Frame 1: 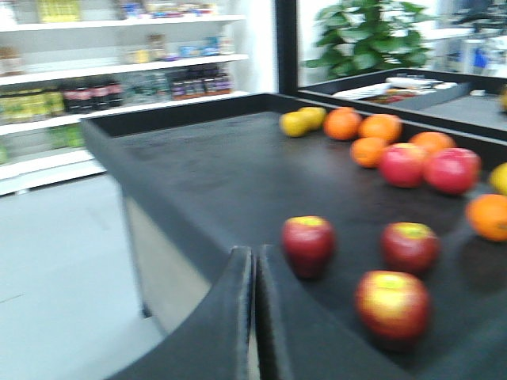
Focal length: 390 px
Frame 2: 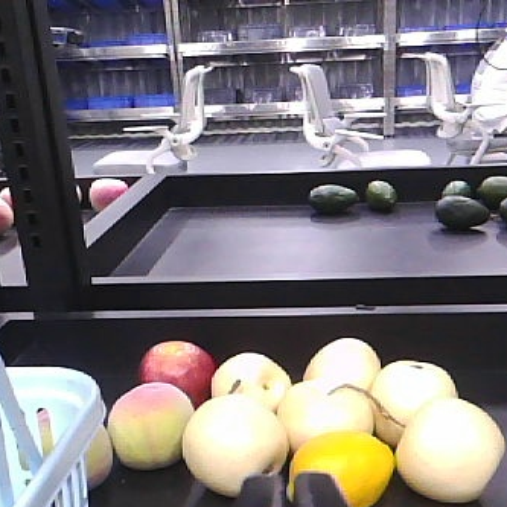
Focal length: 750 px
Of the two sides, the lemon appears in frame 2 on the right.
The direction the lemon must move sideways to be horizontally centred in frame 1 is left.
